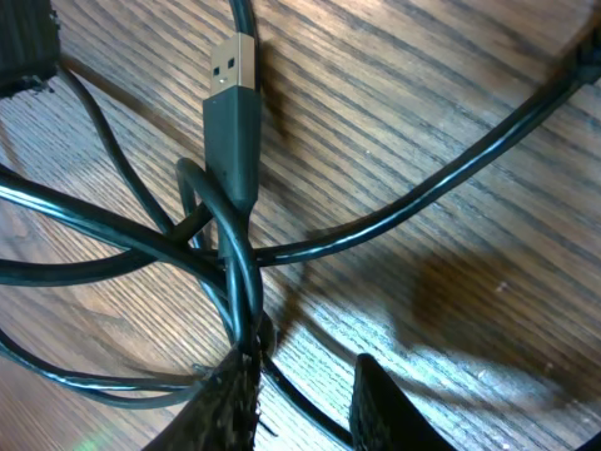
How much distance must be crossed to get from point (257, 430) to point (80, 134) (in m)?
0.124

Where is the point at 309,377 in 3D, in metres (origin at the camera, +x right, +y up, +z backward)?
(0.003, -0.046, -0.124)

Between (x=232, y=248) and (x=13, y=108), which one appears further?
(x=13, y=108)

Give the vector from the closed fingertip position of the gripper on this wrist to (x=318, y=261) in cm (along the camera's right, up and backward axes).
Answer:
(0.3, 2.5, -1.7)

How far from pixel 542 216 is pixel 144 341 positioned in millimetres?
146

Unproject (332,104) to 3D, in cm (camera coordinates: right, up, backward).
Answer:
(0.8, 2.9, -9.9)

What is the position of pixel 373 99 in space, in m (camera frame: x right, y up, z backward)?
(0.017, 0.029, -0.093)

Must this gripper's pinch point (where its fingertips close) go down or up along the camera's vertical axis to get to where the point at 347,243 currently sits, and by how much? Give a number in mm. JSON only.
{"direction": "up", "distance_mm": 30}

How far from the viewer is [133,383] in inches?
6.58

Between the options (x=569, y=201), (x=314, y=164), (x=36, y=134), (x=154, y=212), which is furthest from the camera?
(x=36, y=134)

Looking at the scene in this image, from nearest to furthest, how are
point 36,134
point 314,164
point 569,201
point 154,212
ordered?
point 569,201 < point 314,164 < point 154,212 < point 36,134

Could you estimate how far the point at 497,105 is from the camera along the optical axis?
3.19 inches

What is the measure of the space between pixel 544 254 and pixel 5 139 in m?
0.206

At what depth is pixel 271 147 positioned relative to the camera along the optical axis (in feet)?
0.362

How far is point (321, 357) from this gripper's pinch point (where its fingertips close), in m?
0.026

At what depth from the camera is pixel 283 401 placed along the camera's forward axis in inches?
5.19

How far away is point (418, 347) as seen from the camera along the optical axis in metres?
0.103

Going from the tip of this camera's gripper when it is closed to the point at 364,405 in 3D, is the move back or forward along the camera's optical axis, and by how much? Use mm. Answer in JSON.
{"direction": "back", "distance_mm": 18}

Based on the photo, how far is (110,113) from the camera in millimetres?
139

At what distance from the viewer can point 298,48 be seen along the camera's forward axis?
9.9 cm

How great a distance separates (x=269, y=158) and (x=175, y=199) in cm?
4.0

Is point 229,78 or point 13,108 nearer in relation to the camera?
point 229,78

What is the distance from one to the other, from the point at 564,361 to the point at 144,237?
0.096 meters

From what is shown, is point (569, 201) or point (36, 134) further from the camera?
point (36, 134)

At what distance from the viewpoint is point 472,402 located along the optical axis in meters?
0.100

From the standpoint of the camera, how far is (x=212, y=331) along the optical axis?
0.141m

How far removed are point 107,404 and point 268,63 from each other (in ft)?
0.545
